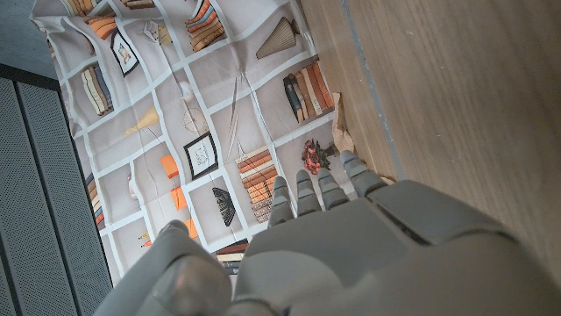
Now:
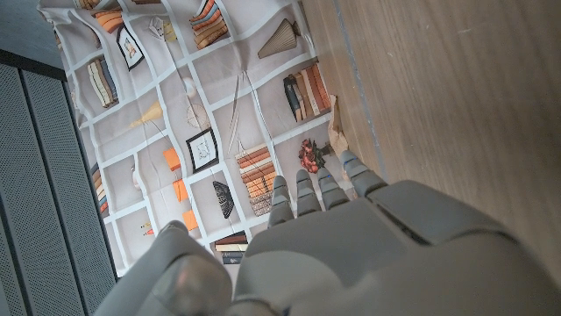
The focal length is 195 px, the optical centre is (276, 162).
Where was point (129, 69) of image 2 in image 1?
[123, 75]
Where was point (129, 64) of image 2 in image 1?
[123, 70]
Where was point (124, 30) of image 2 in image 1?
[117, 35]
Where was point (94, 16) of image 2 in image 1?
[87, 22]
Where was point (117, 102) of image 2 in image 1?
[111, 109]
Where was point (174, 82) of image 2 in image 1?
[170, 87]
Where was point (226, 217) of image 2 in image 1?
[227, 224]
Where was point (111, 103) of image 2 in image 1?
[106, 110]
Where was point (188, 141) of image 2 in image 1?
[186, 147]
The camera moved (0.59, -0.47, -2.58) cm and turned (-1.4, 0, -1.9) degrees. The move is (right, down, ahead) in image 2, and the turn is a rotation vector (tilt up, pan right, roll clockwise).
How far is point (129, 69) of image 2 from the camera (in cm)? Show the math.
In image 1: (123, 75)
Lens distortion: small, but non-square pixels can throw off triangulation
Depth by eye ~ 67.3 cm
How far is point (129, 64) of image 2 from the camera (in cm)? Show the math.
In image 1: (123, 70)
Lens distortion: small, but non-square pixels can throw off triangulation
Depth by eye ~ 67.3 cm
